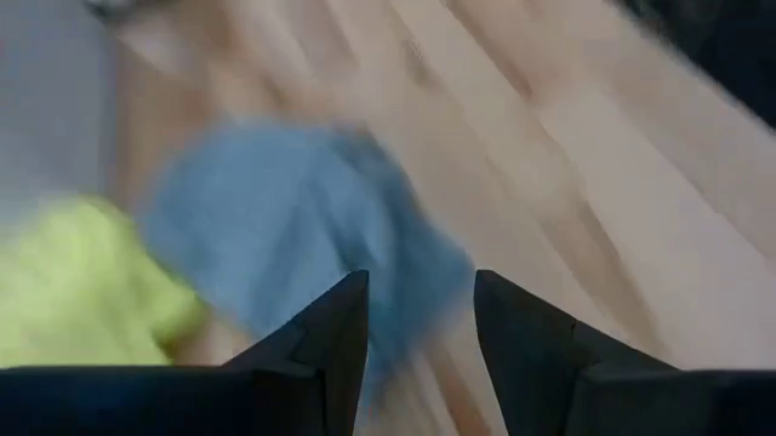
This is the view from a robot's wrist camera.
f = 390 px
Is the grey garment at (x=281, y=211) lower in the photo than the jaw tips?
no
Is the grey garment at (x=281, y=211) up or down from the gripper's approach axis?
down
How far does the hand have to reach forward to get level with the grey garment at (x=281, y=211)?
13.1 cm
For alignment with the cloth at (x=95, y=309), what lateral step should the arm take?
left 20.3 cm
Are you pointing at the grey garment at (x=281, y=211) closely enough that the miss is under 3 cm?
no
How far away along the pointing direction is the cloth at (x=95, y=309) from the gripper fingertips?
12.1 cm
